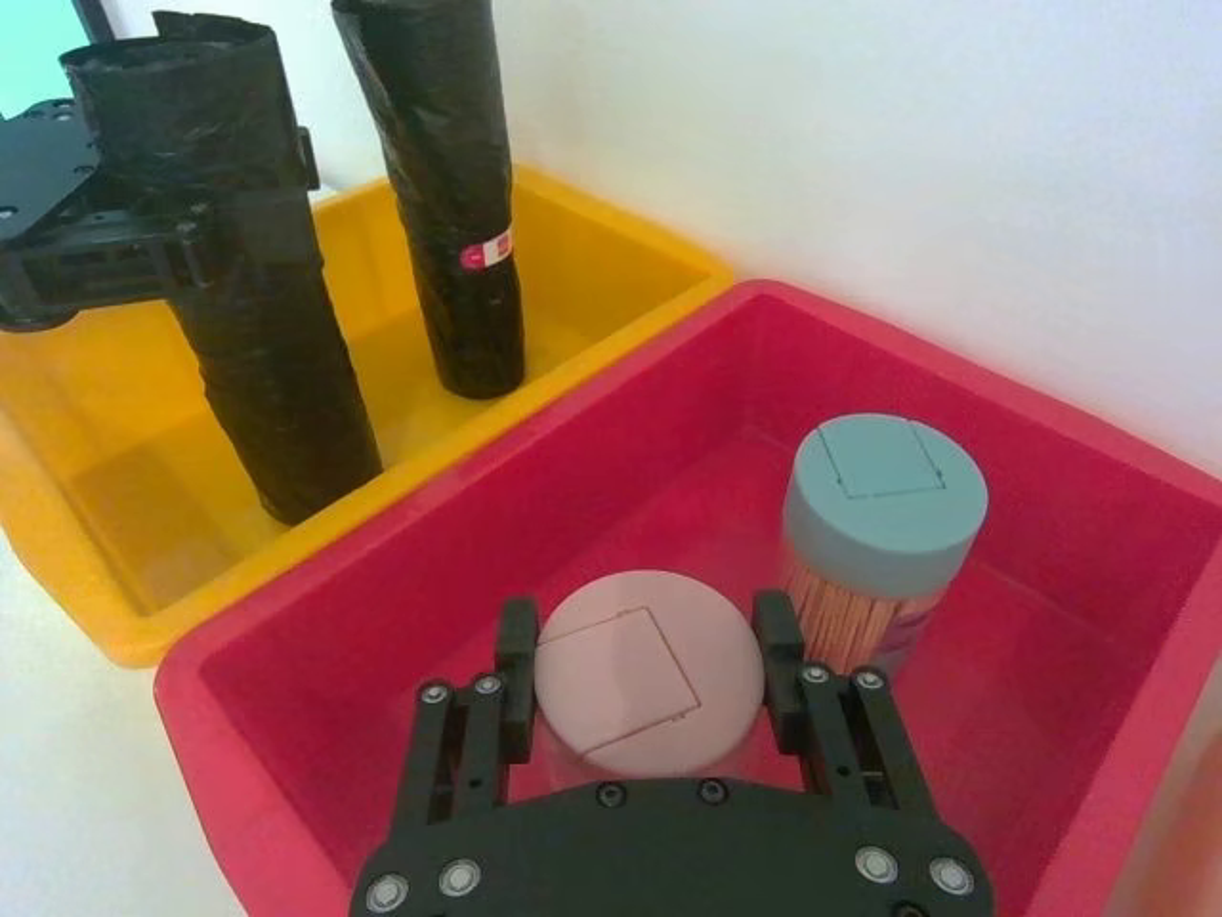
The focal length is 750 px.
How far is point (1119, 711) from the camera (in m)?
0.165
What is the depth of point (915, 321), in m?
0.263
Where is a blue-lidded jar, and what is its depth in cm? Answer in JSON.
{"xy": [883, 514], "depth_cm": 18.0}
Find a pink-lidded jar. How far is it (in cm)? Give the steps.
Pixel: (621, 684)
Edges: (535, 672), (762, 672)
Size in the image = 762 - 535 = 227 px
Actual size: about 4.5 cm
Depth = focal length * actual size / size in the image = 750 * 4.5 / 227 = 14.9 cm
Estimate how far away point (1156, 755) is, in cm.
15.2
